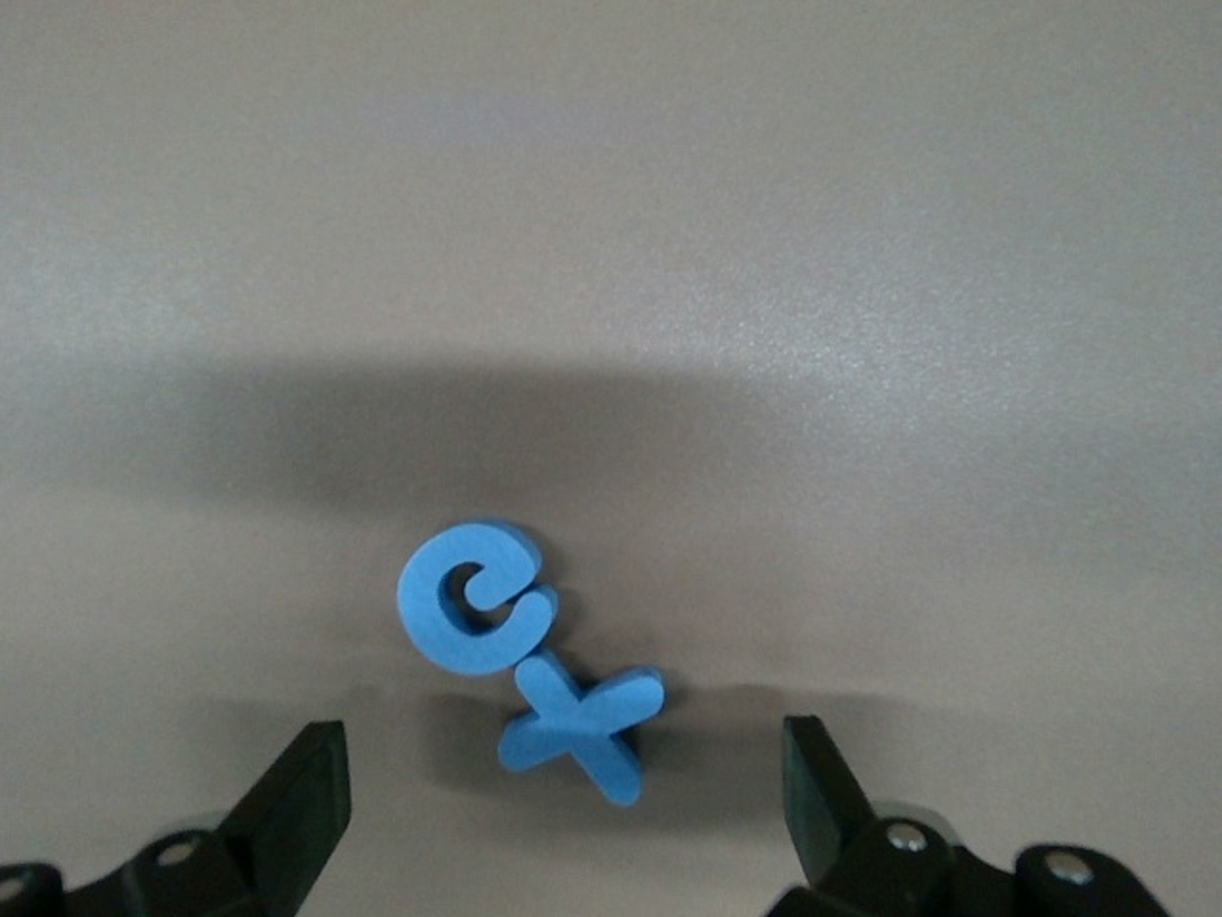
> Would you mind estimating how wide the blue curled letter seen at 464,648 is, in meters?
0.030 metres, roughly.
